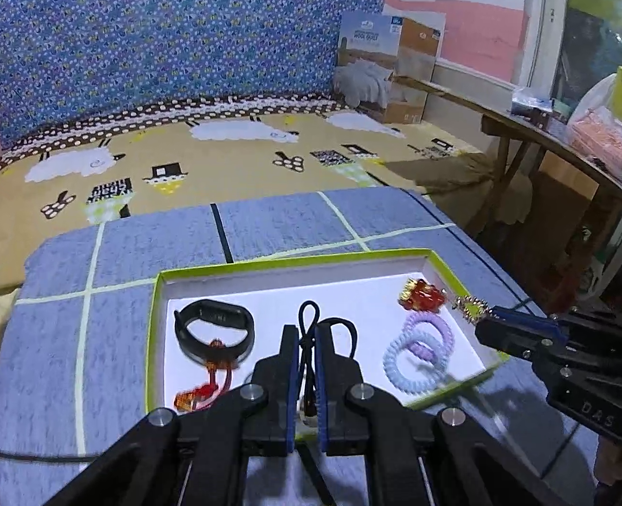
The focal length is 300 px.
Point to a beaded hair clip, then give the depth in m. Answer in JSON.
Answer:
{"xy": [468, 306], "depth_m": 0.179}

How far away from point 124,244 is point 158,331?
151 mm

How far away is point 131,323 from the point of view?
8.64 inches

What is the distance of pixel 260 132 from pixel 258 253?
2.300ft

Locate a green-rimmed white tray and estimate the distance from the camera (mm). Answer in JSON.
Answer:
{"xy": [156, 311], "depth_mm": 206}

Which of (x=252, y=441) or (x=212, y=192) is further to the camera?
(x=212, y=192)

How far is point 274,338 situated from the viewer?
235 millimetres

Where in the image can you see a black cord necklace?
[310,325]

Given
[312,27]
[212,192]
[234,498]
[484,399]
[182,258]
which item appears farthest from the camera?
[312,27]

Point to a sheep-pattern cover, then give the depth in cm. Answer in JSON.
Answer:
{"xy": [213, 152], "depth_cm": 71.6}

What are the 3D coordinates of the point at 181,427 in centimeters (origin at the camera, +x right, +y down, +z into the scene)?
(-3.5, 4.7, 6.4)

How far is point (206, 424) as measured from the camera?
64mm

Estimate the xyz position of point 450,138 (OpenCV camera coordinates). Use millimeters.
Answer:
(625, -512, 1157)

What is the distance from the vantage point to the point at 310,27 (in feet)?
3.687

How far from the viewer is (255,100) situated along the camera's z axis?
3.893 ft

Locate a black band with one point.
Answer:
[213, 328]

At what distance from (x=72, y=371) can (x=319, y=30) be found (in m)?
1.559

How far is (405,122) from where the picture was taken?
4.097 ft

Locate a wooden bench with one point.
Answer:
[550, 142]

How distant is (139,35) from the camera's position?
797mm

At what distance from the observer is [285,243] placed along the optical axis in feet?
1.086

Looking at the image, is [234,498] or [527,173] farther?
[527,173]

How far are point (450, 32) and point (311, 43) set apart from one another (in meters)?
0.707
